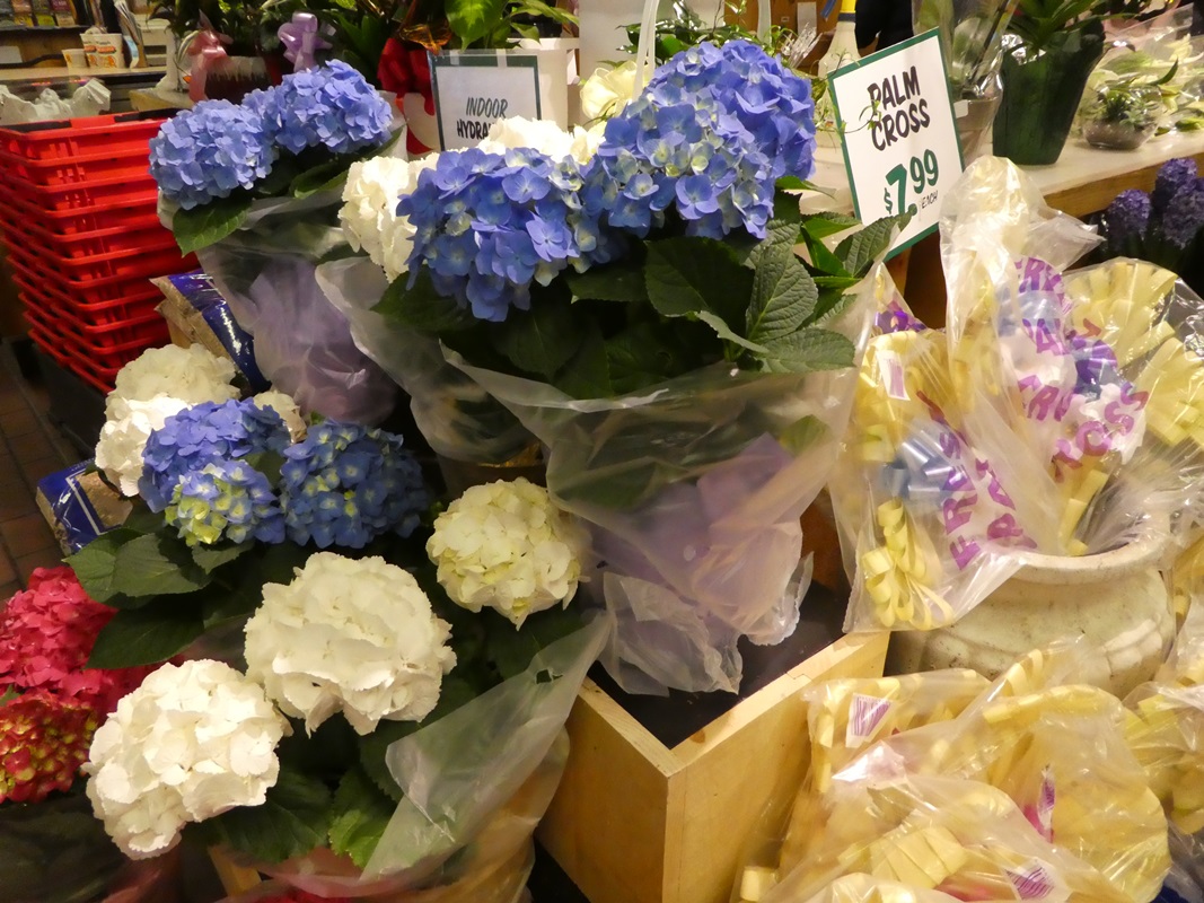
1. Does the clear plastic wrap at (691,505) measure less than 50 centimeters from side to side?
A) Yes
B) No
A
